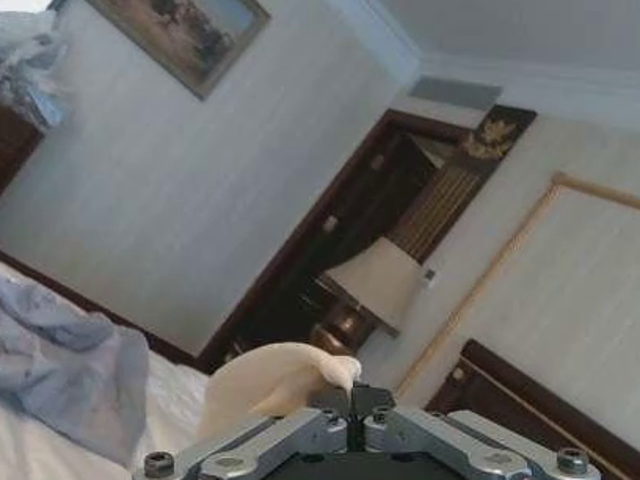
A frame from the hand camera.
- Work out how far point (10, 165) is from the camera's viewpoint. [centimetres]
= 266.3
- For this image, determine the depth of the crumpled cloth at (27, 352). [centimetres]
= 93.6
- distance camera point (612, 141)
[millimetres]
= 2579
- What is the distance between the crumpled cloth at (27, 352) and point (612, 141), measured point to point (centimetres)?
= 240.6
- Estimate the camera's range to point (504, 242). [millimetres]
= 2679
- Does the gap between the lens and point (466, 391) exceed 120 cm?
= yes
